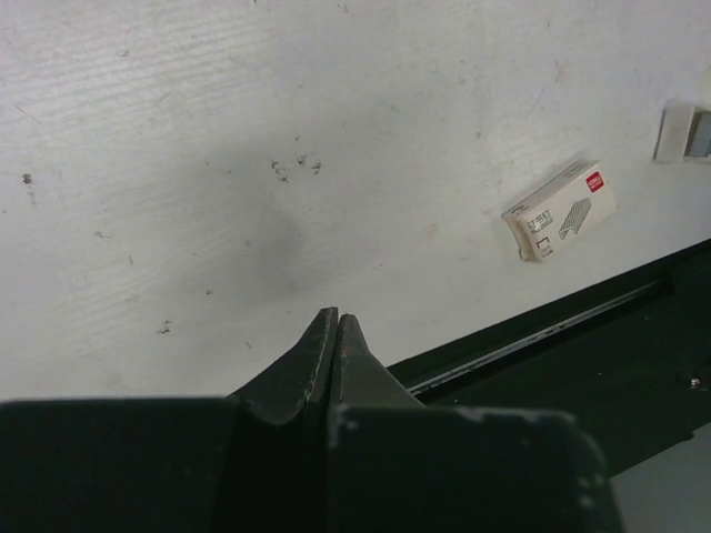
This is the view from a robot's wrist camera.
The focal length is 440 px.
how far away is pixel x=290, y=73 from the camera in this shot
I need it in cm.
roughly 18 cm
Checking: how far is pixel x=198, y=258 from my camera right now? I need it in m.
roughly 0.19 m
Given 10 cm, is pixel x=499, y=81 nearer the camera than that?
no
